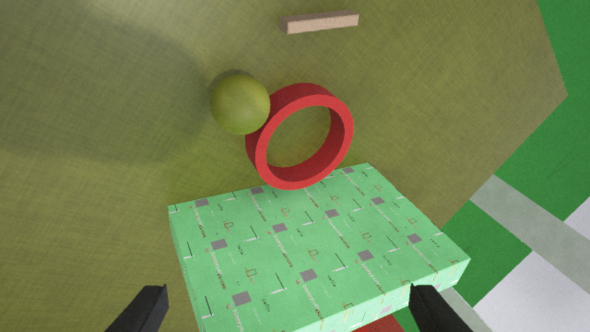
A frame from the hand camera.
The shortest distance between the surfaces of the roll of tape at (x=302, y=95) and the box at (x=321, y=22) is 4.6 cm.
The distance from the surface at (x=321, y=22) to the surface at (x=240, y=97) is 8.2 cm.
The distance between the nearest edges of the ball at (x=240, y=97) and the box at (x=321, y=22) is 3.8 cm.
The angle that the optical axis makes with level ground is 45 degrees.
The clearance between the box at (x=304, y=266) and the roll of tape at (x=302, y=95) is 0.6 cm.
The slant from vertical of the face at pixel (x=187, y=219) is 0 degrees.
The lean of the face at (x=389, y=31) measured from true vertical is 90 degrees.
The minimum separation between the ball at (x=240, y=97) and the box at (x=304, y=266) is 7.7 cm.
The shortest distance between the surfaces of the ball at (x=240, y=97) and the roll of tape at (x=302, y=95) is 0.6 cm.
